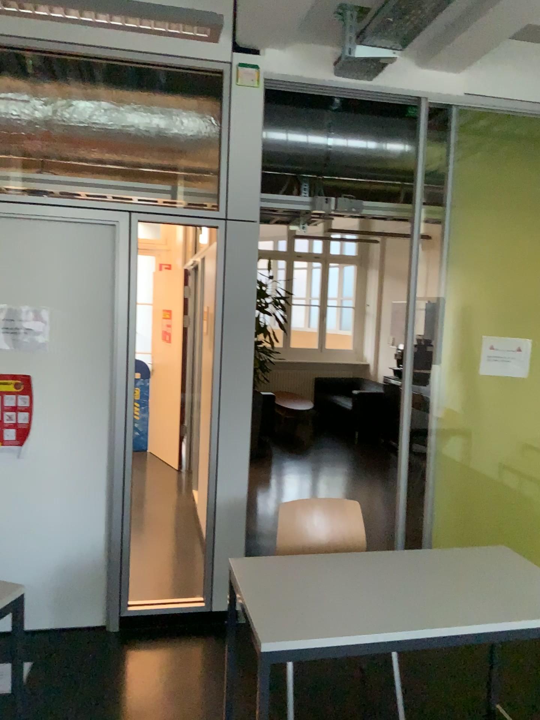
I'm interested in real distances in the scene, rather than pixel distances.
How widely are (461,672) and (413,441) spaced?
1.16m

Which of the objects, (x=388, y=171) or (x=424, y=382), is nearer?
(x=424, y=382)

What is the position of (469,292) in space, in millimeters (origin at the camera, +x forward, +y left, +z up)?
(3459, -1160, 344)

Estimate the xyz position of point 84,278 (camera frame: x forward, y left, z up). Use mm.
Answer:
(2996, 923, 369)

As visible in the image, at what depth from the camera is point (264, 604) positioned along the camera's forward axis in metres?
1.95

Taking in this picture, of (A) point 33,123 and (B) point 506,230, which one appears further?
(B) point 506,230

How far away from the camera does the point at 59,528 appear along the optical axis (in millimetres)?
3066

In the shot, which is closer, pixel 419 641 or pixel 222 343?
pixel 419 641

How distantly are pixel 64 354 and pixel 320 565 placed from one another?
5.38 feet

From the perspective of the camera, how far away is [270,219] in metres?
4.38

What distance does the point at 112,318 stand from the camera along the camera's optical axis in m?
3.01

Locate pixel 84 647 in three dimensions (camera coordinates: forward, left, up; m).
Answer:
(2.99, 0.92, -1.47)

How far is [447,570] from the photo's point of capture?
2.27 metres

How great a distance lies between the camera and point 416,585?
7.00 ft

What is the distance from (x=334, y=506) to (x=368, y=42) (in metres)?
2.15

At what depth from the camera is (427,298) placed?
340 cm

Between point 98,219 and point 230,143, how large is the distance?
0.77 meters

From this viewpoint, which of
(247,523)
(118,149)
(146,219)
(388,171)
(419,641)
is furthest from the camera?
(247,523)

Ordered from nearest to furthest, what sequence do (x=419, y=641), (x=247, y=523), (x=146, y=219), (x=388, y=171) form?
(x=419, y=641)
(x=146, y=219)
(x=388, y=171)
(x=247, y=523)

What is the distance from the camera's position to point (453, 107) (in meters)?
3.31

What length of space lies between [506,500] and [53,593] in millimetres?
2614

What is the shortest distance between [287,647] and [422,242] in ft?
7.61

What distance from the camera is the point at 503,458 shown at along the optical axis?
3582 millimetres
